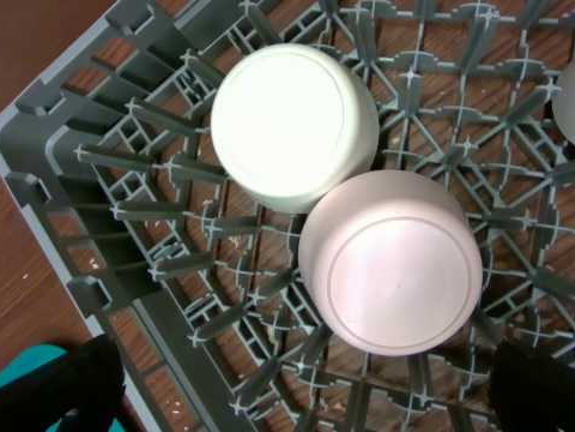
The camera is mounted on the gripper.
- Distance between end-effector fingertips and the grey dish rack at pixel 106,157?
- 26.3 centimeters
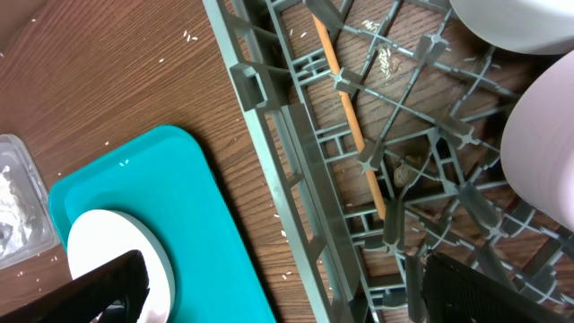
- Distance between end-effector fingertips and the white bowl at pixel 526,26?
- 16.6 centimeters
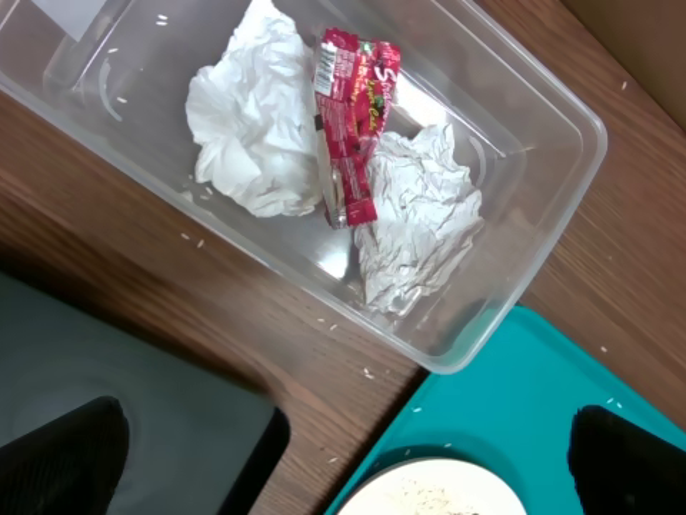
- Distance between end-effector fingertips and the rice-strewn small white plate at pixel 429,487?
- 34.1 centimeters
